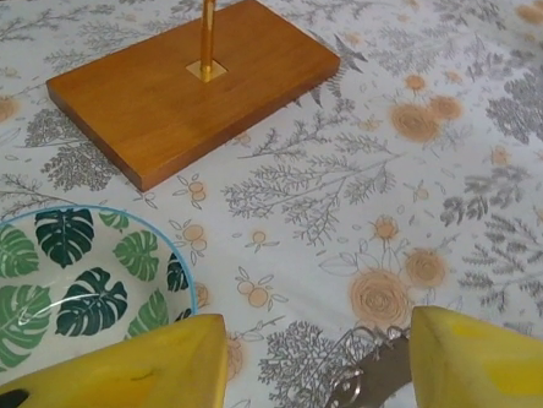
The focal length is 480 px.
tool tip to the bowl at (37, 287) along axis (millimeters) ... 129
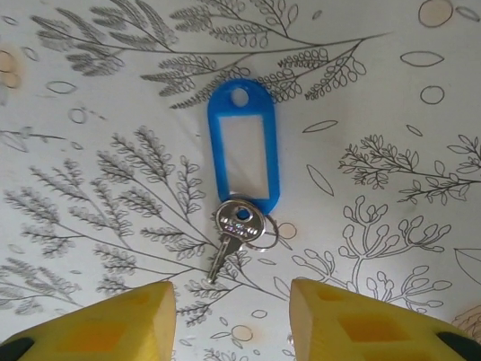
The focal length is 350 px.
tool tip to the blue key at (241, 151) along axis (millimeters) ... 40
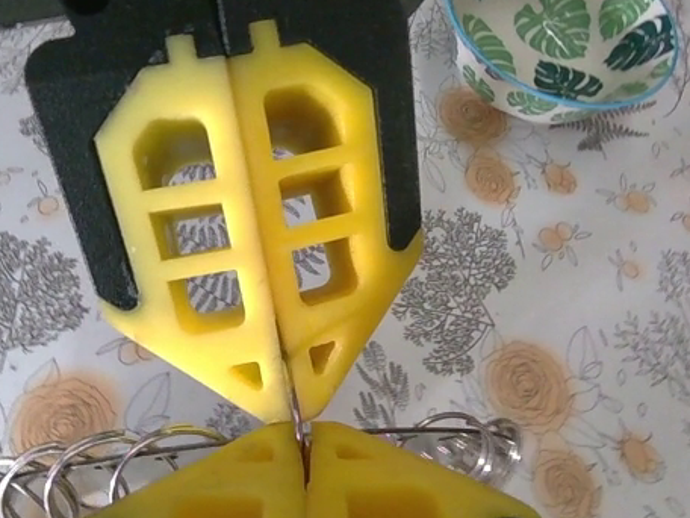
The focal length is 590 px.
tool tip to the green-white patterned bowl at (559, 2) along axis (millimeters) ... 291
